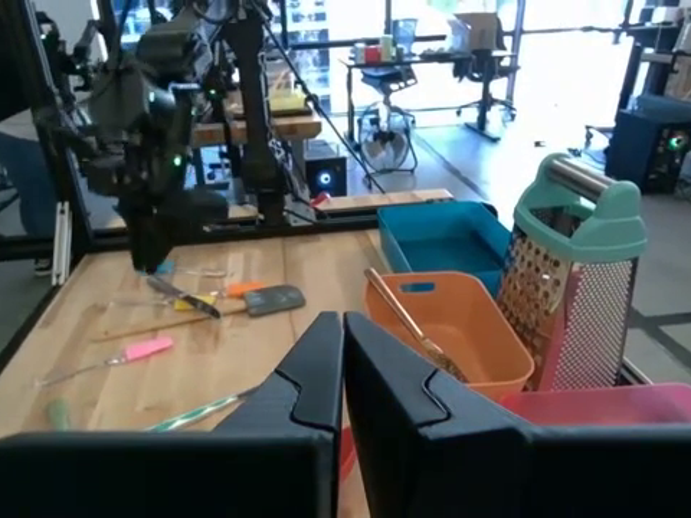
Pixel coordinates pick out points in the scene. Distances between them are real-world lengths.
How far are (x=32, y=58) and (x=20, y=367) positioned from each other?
1.554 feet

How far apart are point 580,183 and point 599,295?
10.5 cm

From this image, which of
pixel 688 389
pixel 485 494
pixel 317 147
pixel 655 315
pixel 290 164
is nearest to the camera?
pixel 485 494

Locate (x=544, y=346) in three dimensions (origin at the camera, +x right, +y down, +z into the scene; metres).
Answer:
(0.197, 0.086, 0.483)

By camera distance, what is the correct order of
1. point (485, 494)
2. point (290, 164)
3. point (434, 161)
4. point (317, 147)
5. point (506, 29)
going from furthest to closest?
point (506, 29) → point (434, 161) → point (317, 147) → point (290, 164) → point (485, 494)

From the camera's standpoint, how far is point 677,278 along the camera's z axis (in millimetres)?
2395

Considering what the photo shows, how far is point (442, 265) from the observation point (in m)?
0.791

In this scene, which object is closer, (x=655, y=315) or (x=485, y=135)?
(x=655, y=315)

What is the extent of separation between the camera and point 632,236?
428 mm

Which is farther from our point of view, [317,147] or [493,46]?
[493,46]

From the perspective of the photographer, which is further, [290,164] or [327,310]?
[290,164]

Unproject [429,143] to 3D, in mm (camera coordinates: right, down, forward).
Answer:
(773, -1078, 4443)

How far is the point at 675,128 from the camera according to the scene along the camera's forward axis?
124.35 inches

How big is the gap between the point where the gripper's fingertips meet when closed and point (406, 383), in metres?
0.037

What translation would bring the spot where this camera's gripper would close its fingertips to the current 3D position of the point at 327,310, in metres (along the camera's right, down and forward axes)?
(-0.028, 0.056, 0.572)

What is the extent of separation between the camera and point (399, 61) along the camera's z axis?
12.983 feet

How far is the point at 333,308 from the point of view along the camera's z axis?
0.686 m

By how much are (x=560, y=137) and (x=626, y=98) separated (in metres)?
0.629

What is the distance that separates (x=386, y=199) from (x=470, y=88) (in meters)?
4.139

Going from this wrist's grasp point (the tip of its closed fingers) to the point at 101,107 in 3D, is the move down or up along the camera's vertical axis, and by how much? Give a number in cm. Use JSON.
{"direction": "up", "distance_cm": 16.3}

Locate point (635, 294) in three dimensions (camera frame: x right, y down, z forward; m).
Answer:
(1.335, 0.163, 2.279)

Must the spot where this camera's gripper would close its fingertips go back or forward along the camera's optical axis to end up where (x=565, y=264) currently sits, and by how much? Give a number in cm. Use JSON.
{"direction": "forward", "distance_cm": 33.5}

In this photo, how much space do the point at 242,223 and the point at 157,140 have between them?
44.5 cm

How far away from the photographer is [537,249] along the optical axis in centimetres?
47.8

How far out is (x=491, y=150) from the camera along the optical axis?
4.144m

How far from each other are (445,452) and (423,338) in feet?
1.617

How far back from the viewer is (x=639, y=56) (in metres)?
3.517
